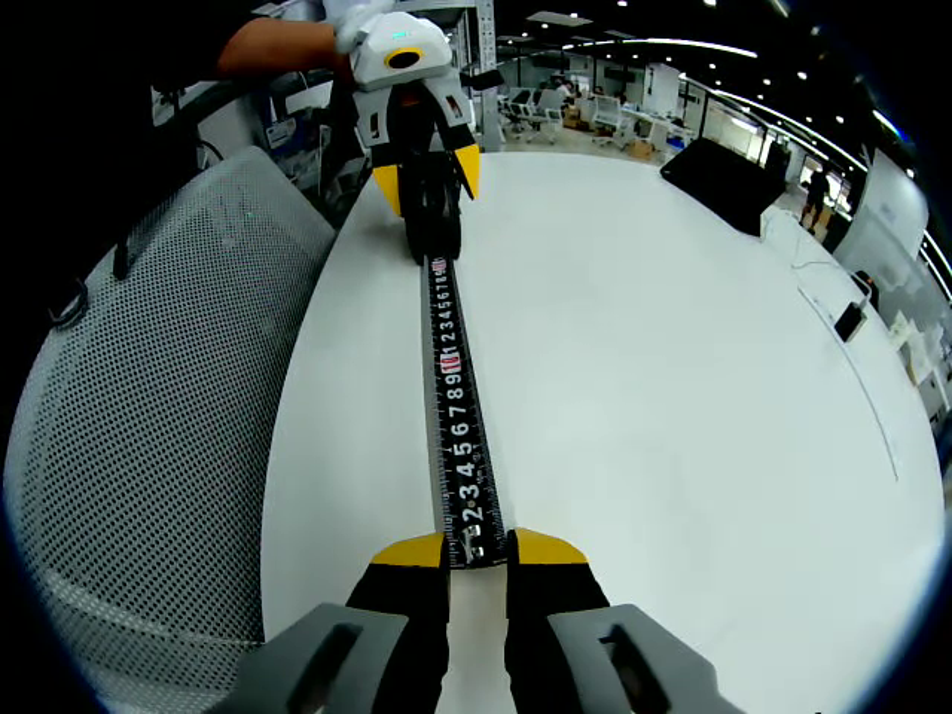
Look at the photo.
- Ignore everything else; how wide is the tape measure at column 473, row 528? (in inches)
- around 0.9 inches
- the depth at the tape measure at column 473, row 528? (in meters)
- around 0.118 meters
